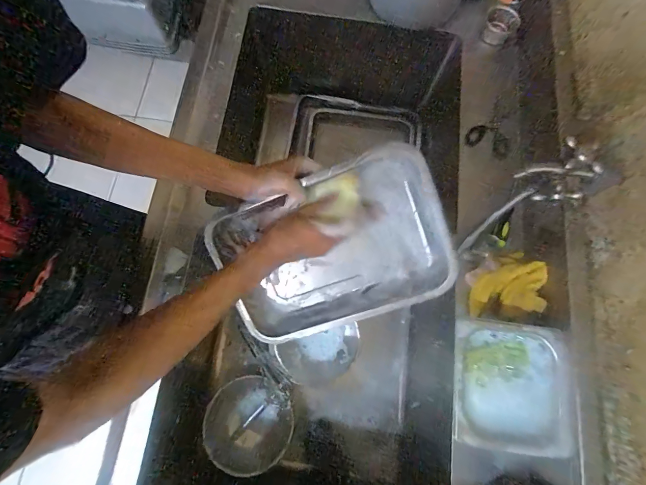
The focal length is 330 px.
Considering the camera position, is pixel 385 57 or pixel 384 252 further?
pixel 385 57

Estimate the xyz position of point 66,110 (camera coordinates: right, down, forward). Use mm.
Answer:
(-285, -147, 363)

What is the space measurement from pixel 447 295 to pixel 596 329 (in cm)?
33.6

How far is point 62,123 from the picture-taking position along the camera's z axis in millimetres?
362

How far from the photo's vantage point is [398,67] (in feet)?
2.732

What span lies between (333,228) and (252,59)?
727 mm

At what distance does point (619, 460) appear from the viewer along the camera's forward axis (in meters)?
0.444

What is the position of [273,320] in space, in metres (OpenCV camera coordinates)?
(-0.080, 0.124, 0.522)

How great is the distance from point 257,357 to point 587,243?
0.711 metres

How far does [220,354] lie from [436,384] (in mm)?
543

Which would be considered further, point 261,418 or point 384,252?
point 261,418

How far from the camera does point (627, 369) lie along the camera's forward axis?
45.1cm

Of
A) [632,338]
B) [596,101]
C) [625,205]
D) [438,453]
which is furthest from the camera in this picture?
[438,453]

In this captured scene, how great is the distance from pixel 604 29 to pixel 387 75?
0.435m

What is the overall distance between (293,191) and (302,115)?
639 millimetres

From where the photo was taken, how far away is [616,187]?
19.93 inches

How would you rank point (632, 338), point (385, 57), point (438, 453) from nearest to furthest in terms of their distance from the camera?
point (632, 338)
point (438, 453)
point (385, 57)

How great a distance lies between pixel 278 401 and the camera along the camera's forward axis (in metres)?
0.747

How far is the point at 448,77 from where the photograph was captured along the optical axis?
0.808 meters

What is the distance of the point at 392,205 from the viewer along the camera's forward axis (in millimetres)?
453

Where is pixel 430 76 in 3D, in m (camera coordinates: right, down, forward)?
(0.269, -0.418, 0.819)

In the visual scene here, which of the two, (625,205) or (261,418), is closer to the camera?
(625,205)

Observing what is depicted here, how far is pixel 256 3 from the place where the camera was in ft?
2.573
